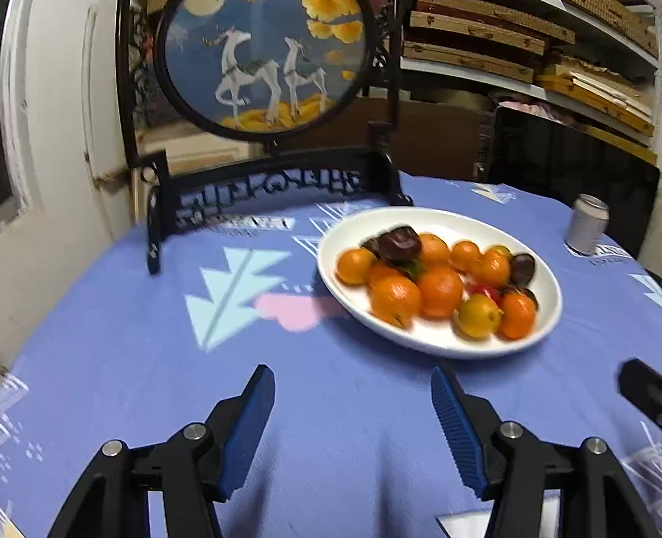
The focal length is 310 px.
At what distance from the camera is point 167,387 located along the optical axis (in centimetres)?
20.8

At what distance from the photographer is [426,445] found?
17.1 cm

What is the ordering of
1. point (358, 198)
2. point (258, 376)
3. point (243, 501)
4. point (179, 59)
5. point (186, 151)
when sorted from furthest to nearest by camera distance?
point (186, 151), point (358, 198), point (179, 59), point (243, 501), point (258, 376)

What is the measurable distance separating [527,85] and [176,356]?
1376 mm

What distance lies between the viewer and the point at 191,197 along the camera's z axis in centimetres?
39.4

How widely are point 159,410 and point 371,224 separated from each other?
304 mm

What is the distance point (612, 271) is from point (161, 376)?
1.987ft

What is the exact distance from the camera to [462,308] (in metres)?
0.235

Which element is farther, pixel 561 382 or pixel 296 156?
pixel 296 156

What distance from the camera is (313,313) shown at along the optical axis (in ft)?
0.918

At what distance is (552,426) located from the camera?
0.167m

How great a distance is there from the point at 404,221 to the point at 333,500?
13.01 inches

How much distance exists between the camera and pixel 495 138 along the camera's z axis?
36.72 inches

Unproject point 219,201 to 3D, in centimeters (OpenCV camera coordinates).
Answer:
(-15.9, -9.7, 41.6)

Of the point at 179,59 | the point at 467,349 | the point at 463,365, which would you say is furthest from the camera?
the point at 179,59

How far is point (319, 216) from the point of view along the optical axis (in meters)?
0.454

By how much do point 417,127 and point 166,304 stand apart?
3.477 feet

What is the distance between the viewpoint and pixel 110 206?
112.8 cm

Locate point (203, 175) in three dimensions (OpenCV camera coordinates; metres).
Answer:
(-0.173, -0.128, 0.383)

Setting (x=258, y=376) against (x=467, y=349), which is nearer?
(x=258, y=376)

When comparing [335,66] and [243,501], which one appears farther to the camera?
[335,66]

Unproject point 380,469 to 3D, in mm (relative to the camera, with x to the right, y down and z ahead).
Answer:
(28, 122, 160)

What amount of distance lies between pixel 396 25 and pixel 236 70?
0.249m
